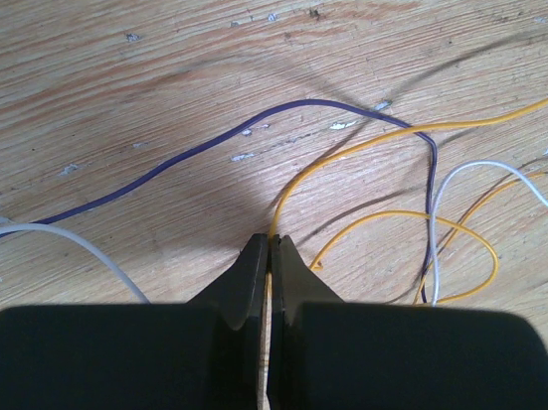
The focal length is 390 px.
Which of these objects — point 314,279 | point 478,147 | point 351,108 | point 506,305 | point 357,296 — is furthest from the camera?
point 506,305

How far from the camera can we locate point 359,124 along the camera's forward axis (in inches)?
5.60

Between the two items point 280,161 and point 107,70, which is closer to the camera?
point 107,70

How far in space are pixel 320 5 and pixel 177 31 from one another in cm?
4.4

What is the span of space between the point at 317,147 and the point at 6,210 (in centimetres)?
10.3

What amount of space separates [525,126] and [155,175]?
15.7 cm

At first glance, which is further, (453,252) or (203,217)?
(453,252)

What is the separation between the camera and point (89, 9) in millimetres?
98

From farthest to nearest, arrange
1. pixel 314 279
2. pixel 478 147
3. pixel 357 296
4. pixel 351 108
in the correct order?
pixel 357 296 → pixel 478 147 → pixel 351 108 → pixel 314 279

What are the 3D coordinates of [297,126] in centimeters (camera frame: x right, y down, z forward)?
(0.8, -2.7, 13.4)

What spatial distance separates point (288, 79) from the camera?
125 mm

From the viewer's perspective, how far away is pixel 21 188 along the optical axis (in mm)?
115

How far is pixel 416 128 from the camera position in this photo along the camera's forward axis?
0.486 feet

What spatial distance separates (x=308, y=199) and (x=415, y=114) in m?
0.052

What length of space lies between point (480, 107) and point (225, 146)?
105 mm

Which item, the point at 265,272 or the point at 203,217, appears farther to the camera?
the point at 203,217

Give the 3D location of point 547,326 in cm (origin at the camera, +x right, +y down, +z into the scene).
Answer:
(19.4, 8.6, 27.7)

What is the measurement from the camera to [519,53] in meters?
0.150

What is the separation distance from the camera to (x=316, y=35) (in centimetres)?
12.1

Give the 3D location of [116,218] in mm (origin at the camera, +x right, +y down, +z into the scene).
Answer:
(-53, 5, 130)

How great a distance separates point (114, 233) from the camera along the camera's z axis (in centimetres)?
13.2

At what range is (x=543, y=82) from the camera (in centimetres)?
16.1

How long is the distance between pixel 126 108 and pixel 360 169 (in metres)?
0.088
